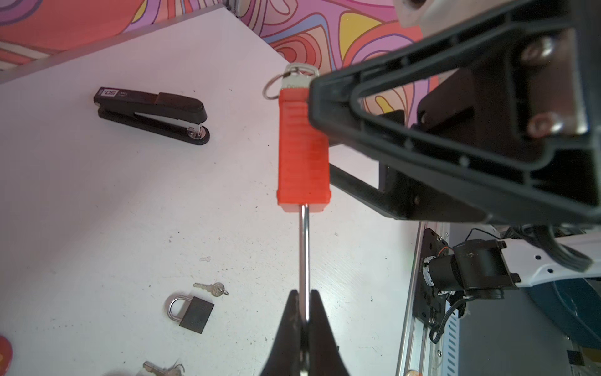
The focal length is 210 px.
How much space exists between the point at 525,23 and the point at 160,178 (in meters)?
0.383

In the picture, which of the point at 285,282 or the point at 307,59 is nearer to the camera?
the point at 285,282

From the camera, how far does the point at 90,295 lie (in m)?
0.239

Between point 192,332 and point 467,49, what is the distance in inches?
13.58

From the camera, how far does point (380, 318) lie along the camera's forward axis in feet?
1.232

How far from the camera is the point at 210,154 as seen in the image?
1.208 feet

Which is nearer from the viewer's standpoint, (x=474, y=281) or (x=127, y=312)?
(x=127, y=312)

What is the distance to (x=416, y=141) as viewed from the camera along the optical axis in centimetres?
6.5

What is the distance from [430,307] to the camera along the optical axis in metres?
0.415

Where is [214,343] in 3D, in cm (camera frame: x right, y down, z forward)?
(-11.1, 18.8, 26.6)

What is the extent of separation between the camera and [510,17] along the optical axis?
6.1 cm

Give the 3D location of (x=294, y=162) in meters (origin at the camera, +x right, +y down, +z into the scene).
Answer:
(-0.003, -0.008, 0.083)

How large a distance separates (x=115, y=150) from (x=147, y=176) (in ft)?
0.188

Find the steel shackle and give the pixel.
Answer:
[305, 247]

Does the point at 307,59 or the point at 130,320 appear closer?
the point at 130,320

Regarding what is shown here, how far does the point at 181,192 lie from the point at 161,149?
0.078 meters

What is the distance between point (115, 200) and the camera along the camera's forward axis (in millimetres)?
285

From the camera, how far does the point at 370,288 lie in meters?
0.392
